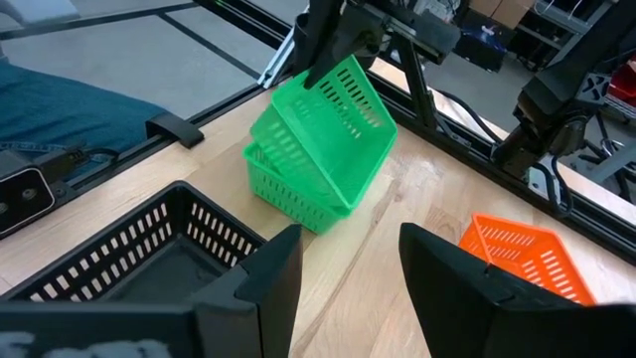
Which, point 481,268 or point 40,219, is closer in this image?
point 481,268

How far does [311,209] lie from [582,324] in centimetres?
25.7

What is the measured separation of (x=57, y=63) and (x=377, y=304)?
187.5 cm

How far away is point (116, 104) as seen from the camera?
549 mm

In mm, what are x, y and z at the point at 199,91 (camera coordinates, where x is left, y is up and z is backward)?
(617, 462, -1652)

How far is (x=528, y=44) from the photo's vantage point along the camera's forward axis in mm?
3287

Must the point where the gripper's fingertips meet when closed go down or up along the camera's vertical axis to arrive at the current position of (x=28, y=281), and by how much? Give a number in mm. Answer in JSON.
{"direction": "down", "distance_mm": 37}

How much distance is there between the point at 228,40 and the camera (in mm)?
2105

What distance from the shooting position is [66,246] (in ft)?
0.807

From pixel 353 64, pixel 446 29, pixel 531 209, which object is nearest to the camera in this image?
pixel 446 29

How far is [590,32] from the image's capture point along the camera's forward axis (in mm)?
360

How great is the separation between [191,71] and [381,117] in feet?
5.506

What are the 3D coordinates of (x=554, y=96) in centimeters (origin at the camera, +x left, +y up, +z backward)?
(-28.5, 10.3, -38.6)

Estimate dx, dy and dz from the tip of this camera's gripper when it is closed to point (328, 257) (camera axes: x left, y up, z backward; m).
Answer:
(0.001, -0.054, -0.202)

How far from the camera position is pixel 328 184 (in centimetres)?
26.7

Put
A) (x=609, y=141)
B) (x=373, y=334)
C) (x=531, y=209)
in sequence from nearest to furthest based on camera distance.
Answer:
(x=373, y=334), (x=531, y=209), (x=609, y=141)

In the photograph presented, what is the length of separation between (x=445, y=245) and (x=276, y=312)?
0.156 ft

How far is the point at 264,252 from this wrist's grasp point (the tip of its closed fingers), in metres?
0.037

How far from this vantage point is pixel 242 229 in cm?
24.1

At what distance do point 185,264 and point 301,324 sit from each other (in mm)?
107

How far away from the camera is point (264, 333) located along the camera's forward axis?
0.062 m

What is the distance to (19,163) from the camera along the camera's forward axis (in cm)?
22.3

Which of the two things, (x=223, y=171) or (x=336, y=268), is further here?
(x=223, y=171)

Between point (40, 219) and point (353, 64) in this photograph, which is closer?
point (40, 219)

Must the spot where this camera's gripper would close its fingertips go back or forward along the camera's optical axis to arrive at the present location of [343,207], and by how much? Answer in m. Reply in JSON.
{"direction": "forward", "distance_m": 0.168}

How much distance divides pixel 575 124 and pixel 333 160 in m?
0.305

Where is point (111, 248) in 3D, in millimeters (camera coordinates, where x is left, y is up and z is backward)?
(142, -45, -218)
